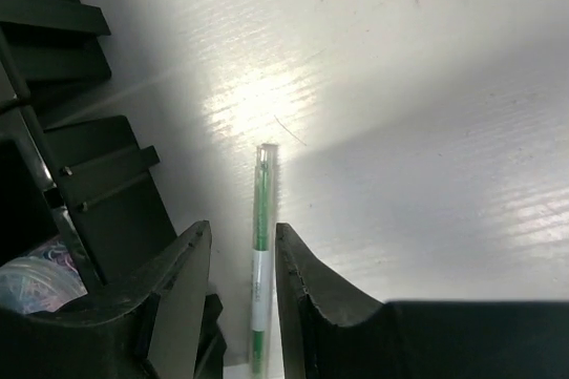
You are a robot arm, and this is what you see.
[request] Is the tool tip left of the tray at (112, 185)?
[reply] No
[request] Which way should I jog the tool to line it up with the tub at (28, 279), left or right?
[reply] Left, no doubt.
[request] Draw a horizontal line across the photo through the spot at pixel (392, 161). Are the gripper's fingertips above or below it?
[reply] The gripper's fingertips appear below the spot at pixel (392, 161) in the photo.
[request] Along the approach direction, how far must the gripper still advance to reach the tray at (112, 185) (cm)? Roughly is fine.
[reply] Roughly 3 cm.
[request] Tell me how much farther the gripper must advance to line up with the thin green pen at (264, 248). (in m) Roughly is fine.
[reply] Around 0.03 m to go.
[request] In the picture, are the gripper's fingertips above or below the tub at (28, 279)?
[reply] The gripper's fingertips appear above the tub at (28, 279) in the picture.
